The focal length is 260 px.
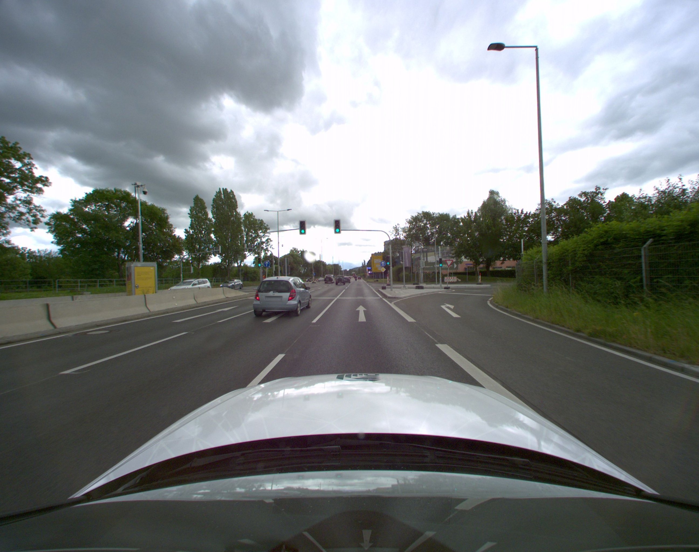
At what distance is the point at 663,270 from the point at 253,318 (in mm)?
12767

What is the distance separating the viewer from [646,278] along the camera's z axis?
7285 mm

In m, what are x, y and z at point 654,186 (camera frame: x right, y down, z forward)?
(13.57, -3.95, 11.83)

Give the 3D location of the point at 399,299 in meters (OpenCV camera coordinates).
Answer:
(2.91, 1.60, 16.74)

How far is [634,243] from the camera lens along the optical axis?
26.1ft

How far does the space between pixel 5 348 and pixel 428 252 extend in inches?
1973

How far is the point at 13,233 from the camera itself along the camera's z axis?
24.9 meters

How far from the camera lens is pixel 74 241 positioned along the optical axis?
30.2 metres

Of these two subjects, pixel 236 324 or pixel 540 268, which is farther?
pixel 540 268

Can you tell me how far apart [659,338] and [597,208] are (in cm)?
4911

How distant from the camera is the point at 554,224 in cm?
5115

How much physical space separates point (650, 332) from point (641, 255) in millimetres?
3413

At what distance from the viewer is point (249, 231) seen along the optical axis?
67.8 metres

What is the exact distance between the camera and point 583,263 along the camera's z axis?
8.98 metres

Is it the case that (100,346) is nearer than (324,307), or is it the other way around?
(100,346)

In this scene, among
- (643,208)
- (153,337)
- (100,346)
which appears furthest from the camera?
(643,208)

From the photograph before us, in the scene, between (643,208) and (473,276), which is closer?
(643,208)

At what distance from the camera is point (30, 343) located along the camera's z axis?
20.3ft

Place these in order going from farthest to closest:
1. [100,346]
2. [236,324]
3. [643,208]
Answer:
[643,208], [236,324], [100,346]

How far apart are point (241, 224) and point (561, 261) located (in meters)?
69.7

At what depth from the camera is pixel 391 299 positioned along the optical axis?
17.4 metres

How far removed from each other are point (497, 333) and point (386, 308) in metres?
5.86

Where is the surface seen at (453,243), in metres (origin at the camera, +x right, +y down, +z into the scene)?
(18.58, -5.68, 48.75)
